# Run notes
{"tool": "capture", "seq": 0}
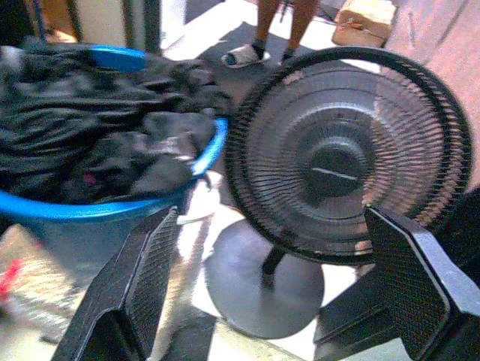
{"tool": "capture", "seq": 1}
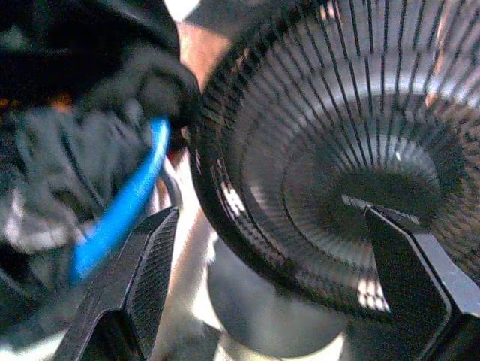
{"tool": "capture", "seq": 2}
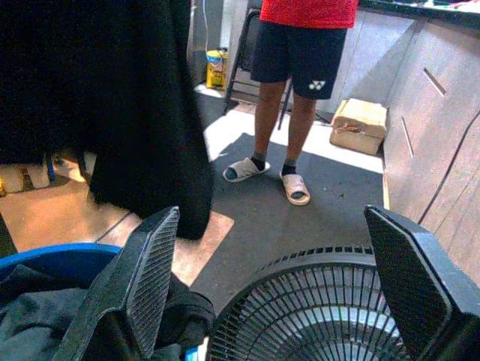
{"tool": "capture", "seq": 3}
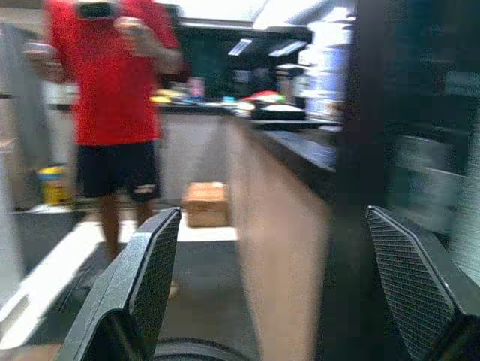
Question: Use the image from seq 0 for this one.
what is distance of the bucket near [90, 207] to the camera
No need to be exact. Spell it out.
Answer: Twenty-four centimetres

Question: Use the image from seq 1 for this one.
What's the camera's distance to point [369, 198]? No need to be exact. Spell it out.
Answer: Twenty-four centimetres

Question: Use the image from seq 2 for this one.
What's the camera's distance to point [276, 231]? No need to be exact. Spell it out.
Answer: One hundred nine centimetres

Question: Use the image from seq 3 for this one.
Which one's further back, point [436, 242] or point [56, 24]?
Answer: Point [56, 24]

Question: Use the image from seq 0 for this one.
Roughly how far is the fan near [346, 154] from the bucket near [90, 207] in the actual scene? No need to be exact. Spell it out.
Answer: Thirty centimetres

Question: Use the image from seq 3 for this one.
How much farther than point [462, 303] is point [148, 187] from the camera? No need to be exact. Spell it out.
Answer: One hundred thirteen centimetres

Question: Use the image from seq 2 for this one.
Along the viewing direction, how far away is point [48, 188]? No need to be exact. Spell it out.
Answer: One hundred thirteen centimetres

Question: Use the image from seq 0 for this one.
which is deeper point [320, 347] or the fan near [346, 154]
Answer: Point [320, 347]

